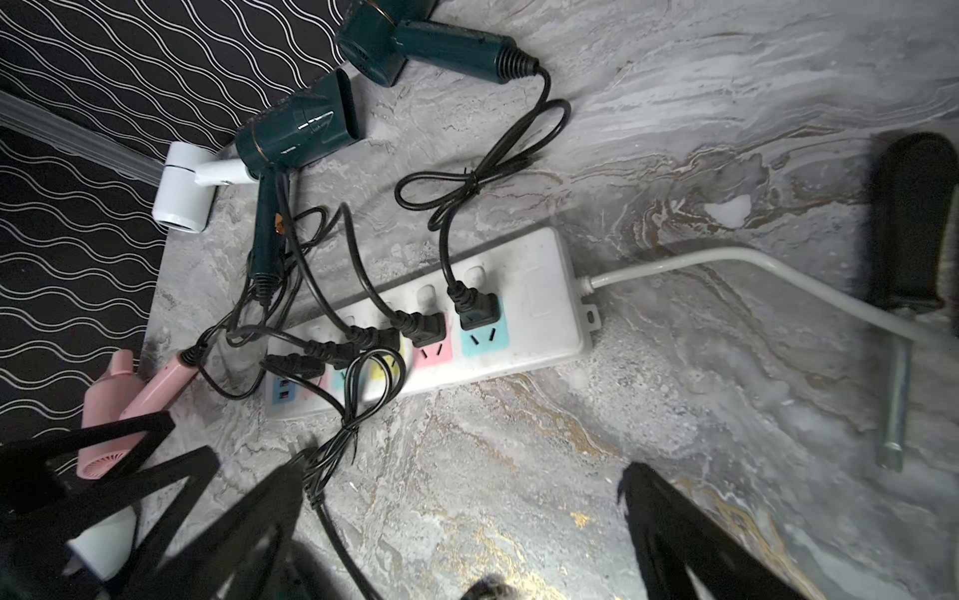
Prompt: How far am I from the dark green blow dryer @ (387, 32), measured at the fingertips?
A) 11 cm
B) 71 cm
C) 20 cm
D) 38 cm
Response: D)

Prompt: If the hand keeps moving straight where it points, how far until the fingertips are level with the white power strip?
A) 5 cm
B) 11 cm
C) 3 cm
Response: B)

Prompt: Quick check: fingertips to the black plug @ (477, 307), along the approach axis, how far?
A) 32 cm
B) 7 cm
C) 12 cm
D) 20 cm
Response: C)

Prompt: For alignment with the white power strip, what lateral step should the arm take?
A) 4 cm right
B) 4 cm left
Response: A)

